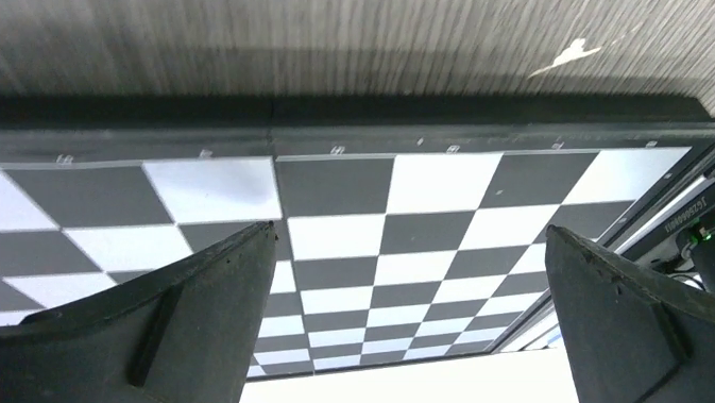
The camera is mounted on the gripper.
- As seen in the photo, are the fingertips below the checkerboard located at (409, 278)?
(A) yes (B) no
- (B)
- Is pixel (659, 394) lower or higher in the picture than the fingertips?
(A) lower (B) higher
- (A)
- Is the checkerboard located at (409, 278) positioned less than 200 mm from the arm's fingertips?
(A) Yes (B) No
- (A)
